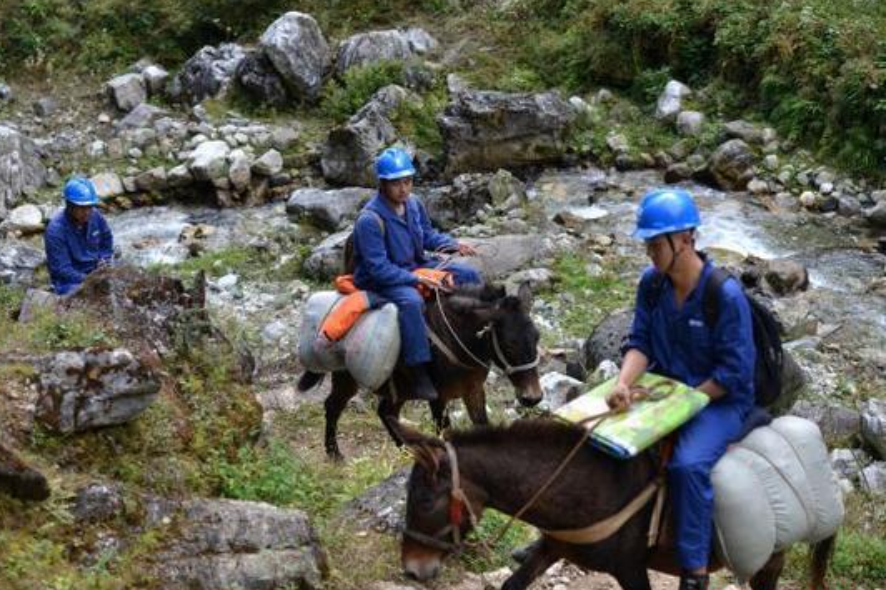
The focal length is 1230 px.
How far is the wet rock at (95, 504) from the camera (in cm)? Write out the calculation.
Edges: (73, 503), (123, 503)
Physical size ~ 26.9 cm
Size in pixels = 123 - 73 = 50 px
Distance = focal length * physical size / size in pixels = 1230 * 26.9 / 50 = 661.7 cm
